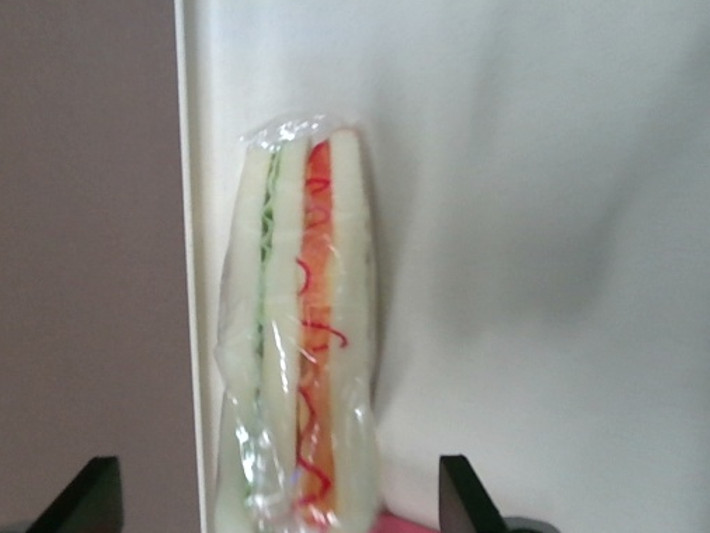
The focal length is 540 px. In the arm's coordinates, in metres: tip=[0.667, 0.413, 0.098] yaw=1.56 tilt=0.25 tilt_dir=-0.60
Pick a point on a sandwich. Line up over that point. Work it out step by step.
Sandwich: at (298, 387)
Going straight down, the gripper lands at: (301, 408)
Gap right in the picture ≈ -0.001 m
Gap up in the picture ≈ 0.006 m
Picture right, in the arm's axes = (cos(yaw), sin(yaw)) = (cos(1.56), sin(1.56)) = (0.011, 1.000)
Picture up, in the arm's axes = (-sin(yaw), cos(yaw)) = (-1.000, 0.011)
Move = gap right × picture right + gap up × picture up = -0.001 × (0.011, 1.000) + 0.006 × (-1.000, 0.011) = (-0.006, -0.001) m
New position = tip + move = (0.667, 0.413) + (-0.006, -0.001) = (0.661, 0.412) m
Length of the move = √((-0.006)² + (-0.001)²) = 0.006 m
Lined up to begin with (within 0.02 m)? 0.006 < 0.02, so yes
